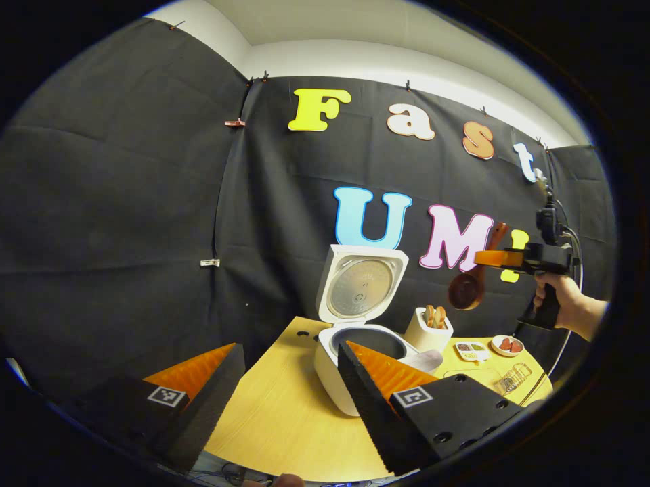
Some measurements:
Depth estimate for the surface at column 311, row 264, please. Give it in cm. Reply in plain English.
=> About 90.4 centimeters.
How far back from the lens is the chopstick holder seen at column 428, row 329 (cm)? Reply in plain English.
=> Roughly 58.2 centimeters from the viewpoint.
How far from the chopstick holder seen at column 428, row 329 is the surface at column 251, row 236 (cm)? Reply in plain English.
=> Approximately 81.3 centimeters.
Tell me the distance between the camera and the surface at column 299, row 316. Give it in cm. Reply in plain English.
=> It's 93.3 centimeters away.
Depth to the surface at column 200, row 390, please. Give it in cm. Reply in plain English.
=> Estimated at 6.6 centimeters.
